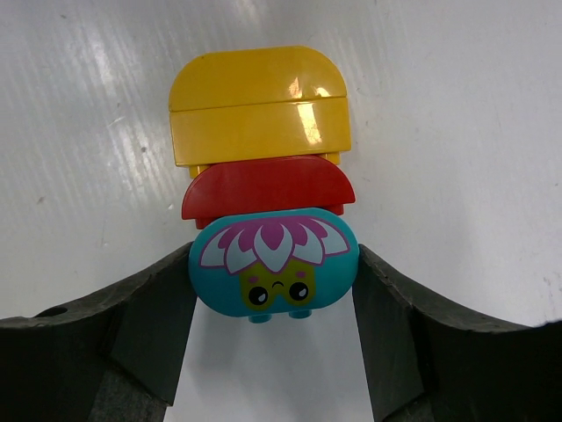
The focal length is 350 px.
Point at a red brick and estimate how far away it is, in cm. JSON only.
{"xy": [268, 189], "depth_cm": 12.3}
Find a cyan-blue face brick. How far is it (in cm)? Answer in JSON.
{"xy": [281, 251], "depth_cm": 12.2}
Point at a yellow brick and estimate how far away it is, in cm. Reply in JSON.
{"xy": [260, 101], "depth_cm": 11.9}
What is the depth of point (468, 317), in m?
0.071
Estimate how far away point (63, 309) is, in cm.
7.8
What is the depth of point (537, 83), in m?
0.164
